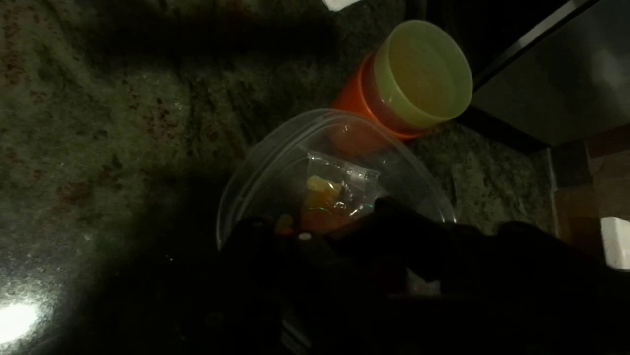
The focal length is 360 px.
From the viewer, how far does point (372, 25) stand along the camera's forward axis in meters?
0.405

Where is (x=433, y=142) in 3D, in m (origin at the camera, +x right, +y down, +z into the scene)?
(0.129, -0.041, 0.404)

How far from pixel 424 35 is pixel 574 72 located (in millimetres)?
159

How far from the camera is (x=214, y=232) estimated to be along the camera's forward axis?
0.281 meters

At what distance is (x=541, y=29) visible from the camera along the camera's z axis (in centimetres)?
29.1

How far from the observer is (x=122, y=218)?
0.841 feet

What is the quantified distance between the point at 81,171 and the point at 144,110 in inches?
2.48

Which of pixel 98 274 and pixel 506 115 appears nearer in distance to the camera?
pixel 98 274

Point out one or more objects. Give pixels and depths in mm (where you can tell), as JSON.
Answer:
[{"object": "cup", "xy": [398, 105], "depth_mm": 247}, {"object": "clear container", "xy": [259, 159]}]

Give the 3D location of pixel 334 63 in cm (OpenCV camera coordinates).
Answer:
(1.7, -11.7, 36.9)

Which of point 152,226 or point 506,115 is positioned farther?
point 506,115

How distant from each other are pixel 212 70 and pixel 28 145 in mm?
142

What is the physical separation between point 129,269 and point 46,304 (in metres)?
0.049

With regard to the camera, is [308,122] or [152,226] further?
[152,226]

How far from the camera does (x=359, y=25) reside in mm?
396

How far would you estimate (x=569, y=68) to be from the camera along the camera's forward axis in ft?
1.032

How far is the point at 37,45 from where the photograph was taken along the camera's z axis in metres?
0.258

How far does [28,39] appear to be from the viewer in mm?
256
